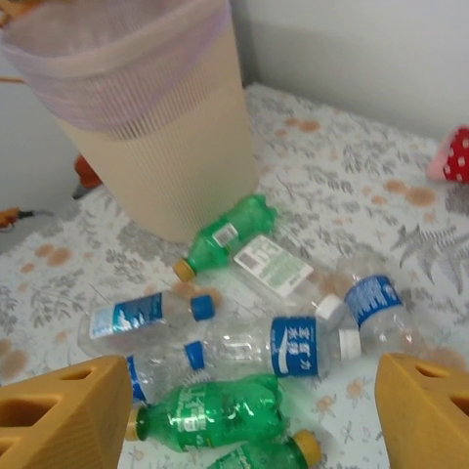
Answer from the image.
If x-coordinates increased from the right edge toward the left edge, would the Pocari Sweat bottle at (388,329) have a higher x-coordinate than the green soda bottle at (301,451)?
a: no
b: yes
a
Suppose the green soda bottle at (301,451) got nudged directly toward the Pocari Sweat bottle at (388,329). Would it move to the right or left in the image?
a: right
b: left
a
